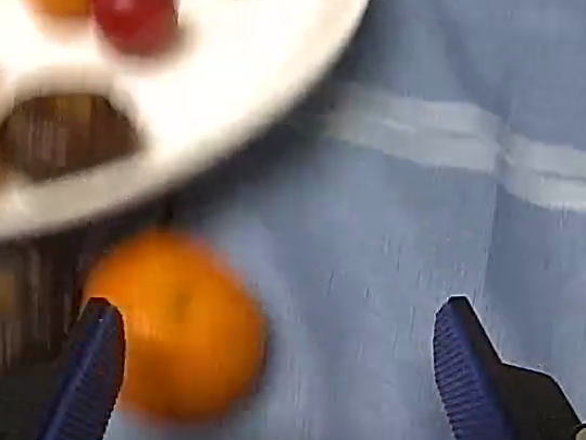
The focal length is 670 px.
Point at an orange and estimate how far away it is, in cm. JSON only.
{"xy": [186, 327], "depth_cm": 14.2}
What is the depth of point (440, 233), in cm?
18.7
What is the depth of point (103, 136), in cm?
17.7
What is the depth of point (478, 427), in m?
0.09
